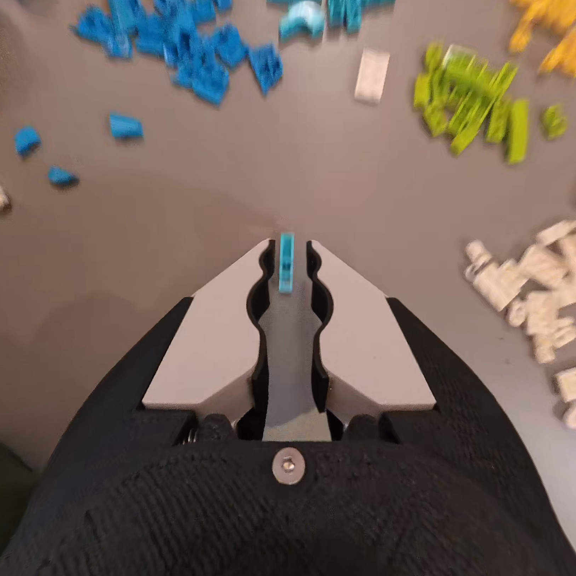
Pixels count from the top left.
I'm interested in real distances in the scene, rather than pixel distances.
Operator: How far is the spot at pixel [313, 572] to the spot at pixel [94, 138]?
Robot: It comes to 0.217 meters.
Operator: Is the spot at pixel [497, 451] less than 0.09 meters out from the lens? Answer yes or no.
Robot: Yes.
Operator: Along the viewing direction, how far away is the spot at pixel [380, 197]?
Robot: Around 0.170 meters.
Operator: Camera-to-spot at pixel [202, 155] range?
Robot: Somewhere near 0.168 meters.
